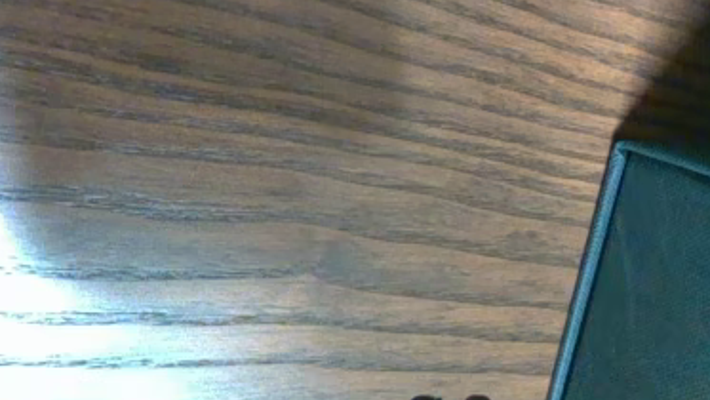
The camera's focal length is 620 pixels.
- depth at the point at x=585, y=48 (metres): 0.137
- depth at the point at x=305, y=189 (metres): 0.124
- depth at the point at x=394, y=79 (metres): 0.123
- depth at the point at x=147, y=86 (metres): 0.109
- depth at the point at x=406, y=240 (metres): 0.137
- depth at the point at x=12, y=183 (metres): 0.107
